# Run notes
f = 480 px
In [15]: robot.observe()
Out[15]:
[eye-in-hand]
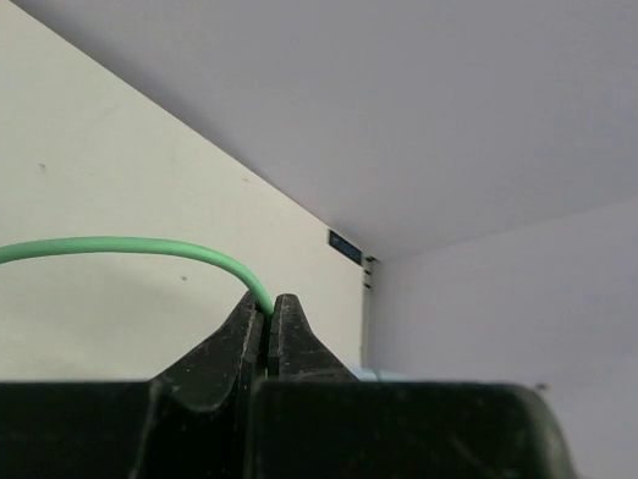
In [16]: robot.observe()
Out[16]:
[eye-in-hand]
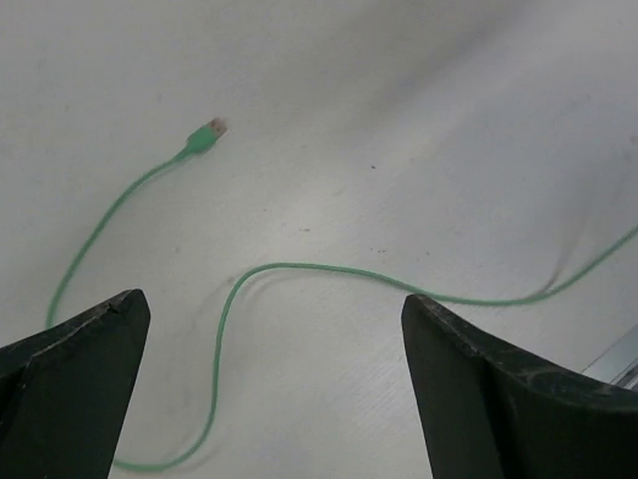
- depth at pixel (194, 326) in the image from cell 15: 59.6 cm
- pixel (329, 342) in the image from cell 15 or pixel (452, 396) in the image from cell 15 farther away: Pixel (329, 342) in the image from cell 15
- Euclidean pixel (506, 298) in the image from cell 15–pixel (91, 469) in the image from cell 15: 85.2 cm
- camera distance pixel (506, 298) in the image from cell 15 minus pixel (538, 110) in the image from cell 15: 19.2 cm
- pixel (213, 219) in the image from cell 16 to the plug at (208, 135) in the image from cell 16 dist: 6.5 cm
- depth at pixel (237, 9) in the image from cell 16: 37.9 cm
